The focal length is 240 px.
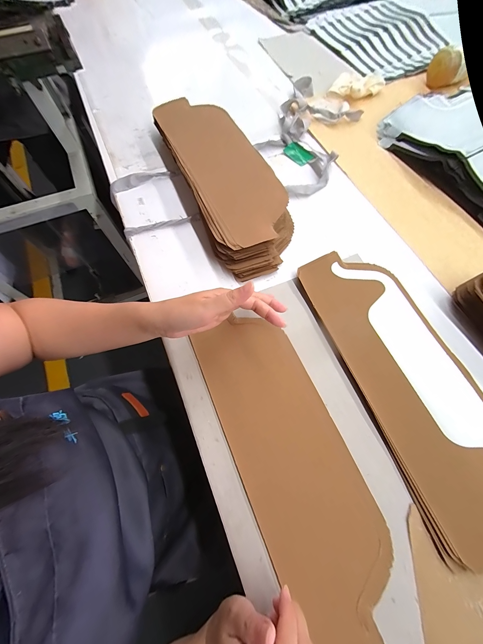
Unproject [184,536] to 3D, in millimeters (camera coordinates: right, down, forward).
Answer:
(-86, 328, 362)

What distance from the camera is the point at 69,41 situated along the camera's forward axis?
0.503 meters

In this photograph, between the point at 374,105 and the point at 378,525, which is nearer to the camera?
the point at 378,525

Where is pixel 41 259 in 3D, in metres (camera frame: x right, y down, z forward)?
(-0.886, -0.271, 1.119)

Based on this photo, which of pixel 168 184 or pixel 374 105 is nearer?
pixel 168 184

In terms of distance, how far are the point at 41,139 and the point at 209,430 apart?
3.199 feet

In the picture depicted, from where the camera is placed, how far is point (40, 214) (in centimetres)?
66.0

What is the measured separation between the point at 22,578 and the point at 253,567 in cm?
21.4

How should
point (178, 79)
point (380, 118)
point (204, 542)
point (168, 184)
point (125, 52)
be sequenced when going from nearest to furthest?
1. point (204, 542)
2. point (168, 184)
3. point (380, 118)
4. point (125, 52)
5. point (178, 79)

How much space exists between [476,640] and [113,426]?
0.479m

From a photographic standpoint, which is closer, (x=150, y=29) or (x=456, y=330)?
(x=456, y=330)

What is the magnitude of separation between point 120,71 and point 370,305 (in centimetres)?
110.2

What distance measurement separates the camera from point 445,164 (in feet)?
1.534

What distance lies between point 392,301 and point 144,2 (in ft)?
4.165

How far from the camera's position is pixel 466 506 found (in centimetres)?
26.2

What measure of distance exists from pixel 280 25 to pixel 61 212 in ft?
2.848

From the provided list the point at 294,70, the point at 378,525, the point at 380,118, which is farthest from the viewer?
the point at 294,70

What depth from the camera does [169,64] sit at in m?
0.927

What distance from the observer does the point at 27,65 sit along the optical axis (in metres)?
0.509

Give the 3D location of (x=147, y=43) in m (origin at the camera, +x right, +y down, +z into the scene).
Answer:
(-0.314, -0.937, 0.874)

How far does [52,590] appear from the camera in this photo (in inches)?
7.16

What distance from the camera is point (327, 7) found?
770 millimetres

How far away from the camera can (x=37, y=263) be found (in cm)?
112.4
